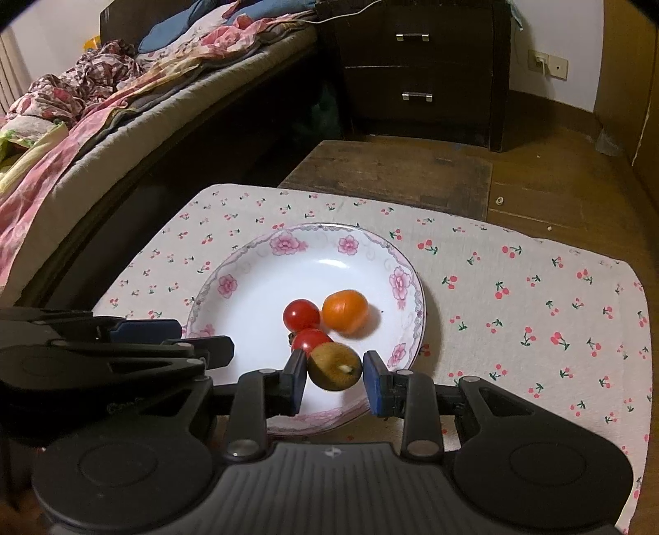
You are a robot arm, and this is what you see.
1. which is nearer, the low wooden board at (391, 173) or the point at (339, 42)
The nearer one is the low wooden board at (391, 173).
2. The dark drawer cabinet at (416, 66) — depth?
The dark drawer cabinet at (416, 66) sits about 69.9 centimeters away.
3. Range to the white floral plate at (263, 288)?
Close to 27.5 centimeters.
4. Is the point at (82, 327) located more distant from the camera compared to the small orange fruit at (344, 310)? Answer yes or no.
no
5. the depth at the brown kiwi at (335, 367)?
13.8 centimeters.
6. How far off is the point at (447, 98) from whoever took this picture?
74.7 centimeters, roughly.
